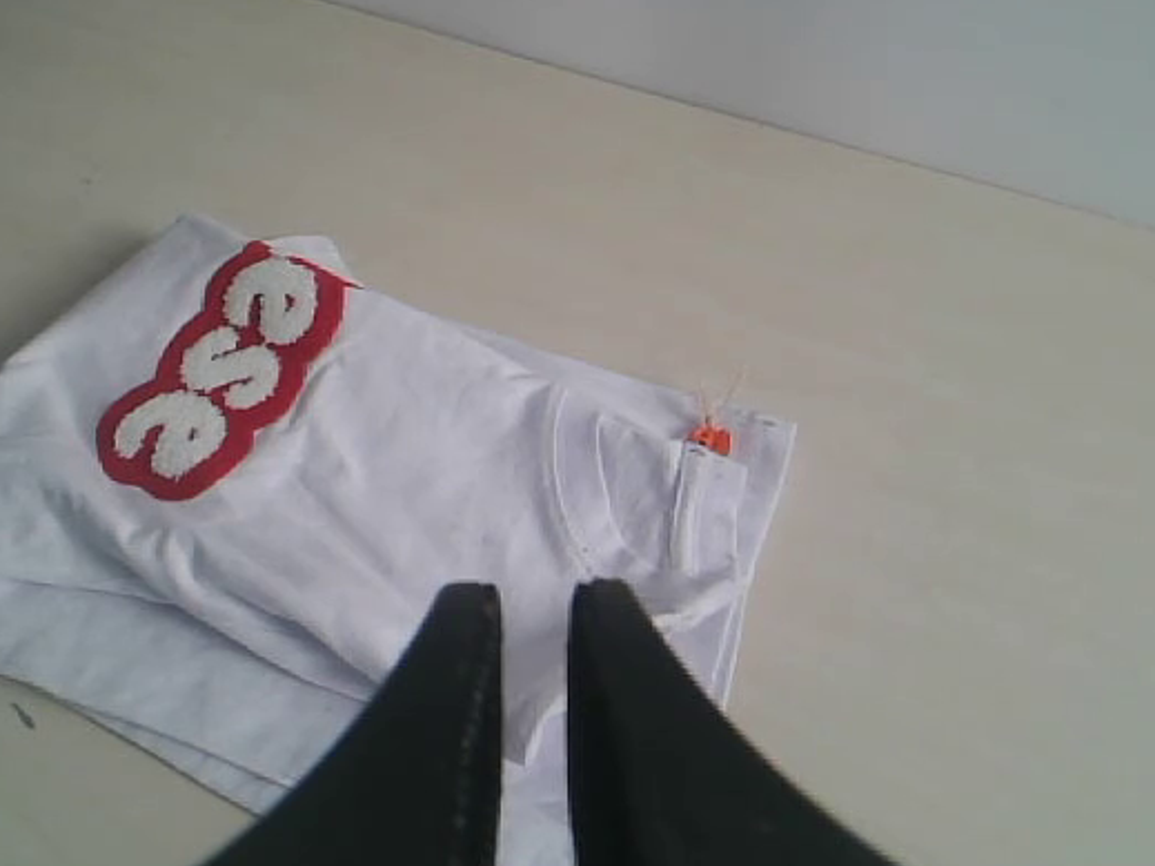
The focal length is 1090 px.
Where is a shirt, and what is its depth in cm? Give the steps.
Position in the image: (421, 468)
Endpoints: (202, 784), (437, 319)
Size in the image = √((437 − 202)² + (784 − 319)²) = 521 px
Actual size ≈ 20.6 cm
Depth = focal length × actual size / size in the image = 1090 × 20.6 / 521 = 43.1 cm
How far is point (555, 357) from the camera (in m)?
0.515
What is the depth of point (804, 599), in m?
0.434
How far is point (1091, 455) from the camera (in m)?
0.488
